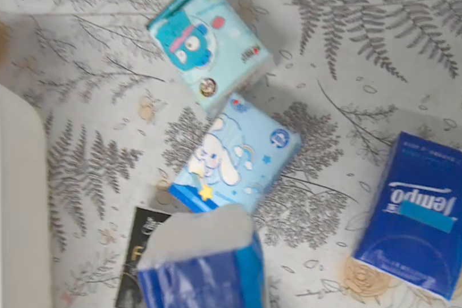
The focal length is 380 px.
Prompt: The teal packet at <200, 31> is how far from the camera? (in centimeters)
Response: 24 centimeters or so.

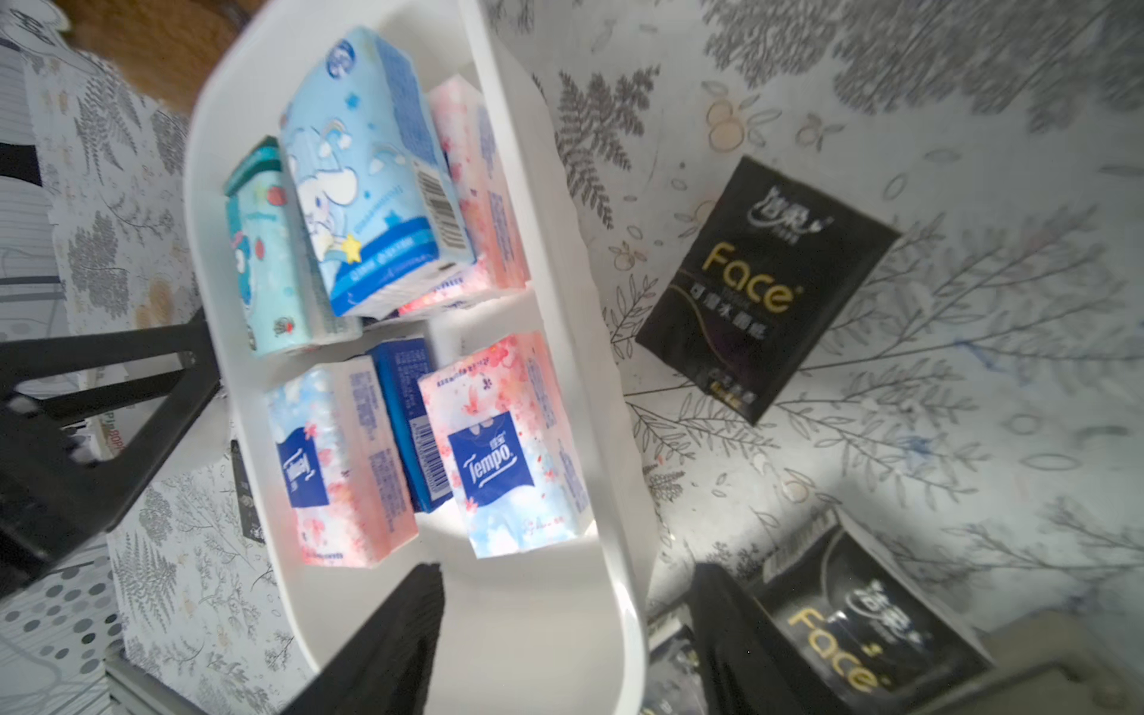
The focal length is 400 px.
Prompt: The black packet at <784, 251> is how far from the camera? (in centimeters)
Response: 11 centimeters or so.

